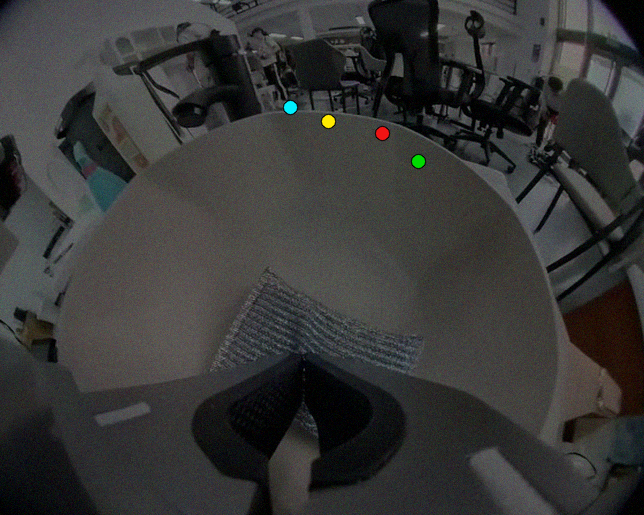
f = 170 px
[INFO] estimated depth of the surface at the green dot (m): 0.142
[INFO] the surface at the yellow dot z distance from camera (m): 0.136
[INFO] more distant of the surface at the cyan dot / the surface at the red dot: surface at the cyan dot
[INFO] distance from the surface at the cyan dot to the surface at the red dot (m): 3.446
